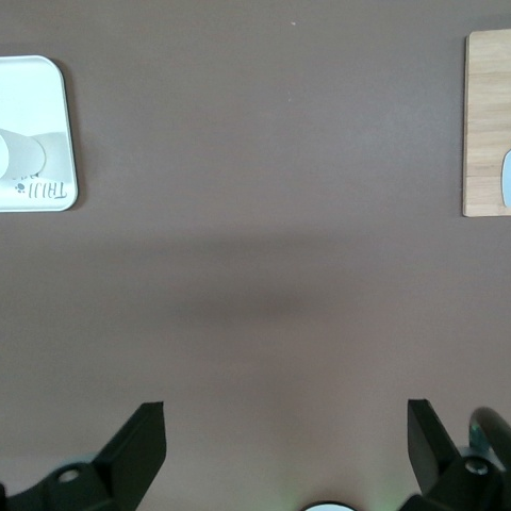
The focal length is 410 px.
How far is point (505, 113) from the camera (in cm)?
53.5
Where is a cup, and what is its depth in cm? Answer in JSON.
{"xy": [2, 153], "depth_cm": 58.4}
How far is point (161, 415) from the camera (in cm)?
15.0
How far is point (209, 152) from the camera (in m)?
0.59
